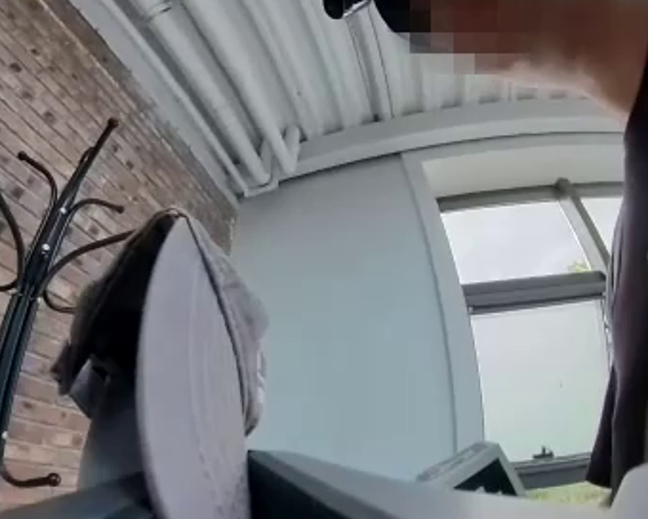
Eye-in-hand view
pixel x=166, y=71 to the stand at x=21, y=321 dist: 1.26m
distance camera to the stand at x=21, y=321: 0.30m
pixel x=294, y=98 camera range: 1.67m
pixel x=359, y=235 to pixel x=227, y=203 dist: 0.86m
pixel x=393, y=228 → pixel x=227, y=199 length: 1.02m
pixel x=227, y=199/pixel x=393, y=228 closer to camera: pixel x=393, y=228
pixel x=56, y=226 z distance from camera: 0.41m
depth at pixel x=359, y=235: 1.52m
